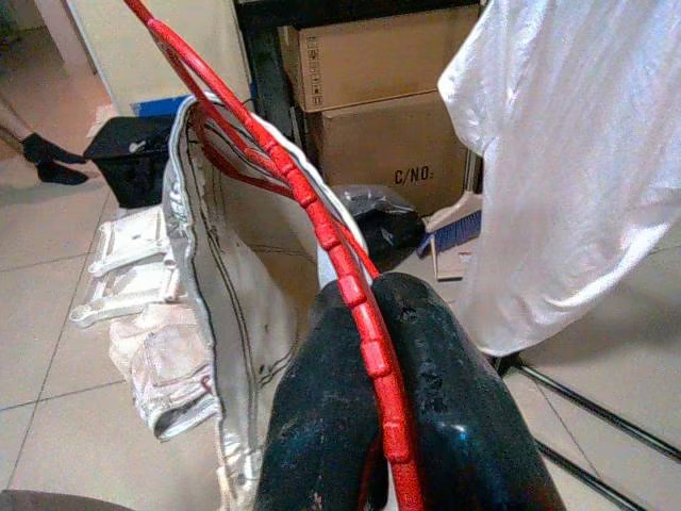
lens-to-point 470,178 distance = 106.3 cm
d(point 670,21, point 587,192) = 19.1 cm
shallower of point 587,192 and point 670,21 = Point 670,21
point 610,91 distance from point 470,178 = 59.8 cm
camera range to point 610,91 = 46.6 cm
